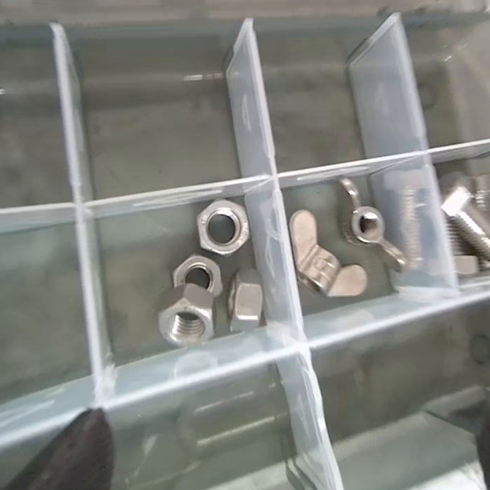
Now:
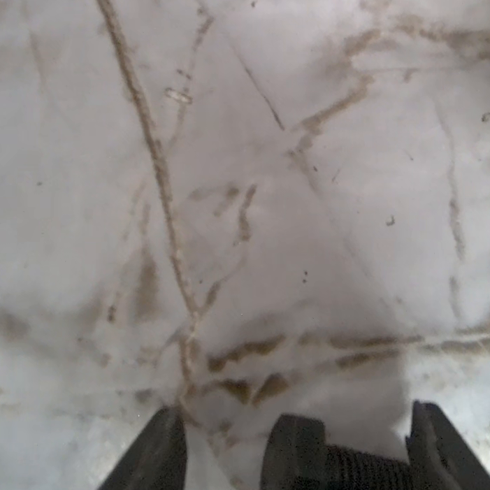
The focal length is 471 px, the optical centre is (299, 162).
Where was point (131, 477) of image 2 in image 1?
on the gripper
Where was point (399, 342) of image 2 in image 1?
out of view
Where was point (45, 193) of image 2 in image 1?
out of view
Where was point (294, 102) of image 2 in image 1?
out of view
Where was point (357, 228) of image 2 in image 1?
out of view
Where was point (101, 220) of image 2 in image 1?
out of view
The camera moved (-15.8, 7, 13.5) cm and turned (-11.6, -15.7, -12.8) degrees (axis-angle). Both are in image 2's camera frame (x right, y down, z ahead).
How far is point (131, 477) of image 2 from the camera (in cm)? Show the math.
Match in image 1: it moves with the camera, so can't triangulate
Depth ≈ 7.4 cm
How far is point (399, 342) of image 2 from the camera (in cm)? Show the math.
Match in image 1: out of view, so can't triangulate
Depth ≈ 10.1 cm
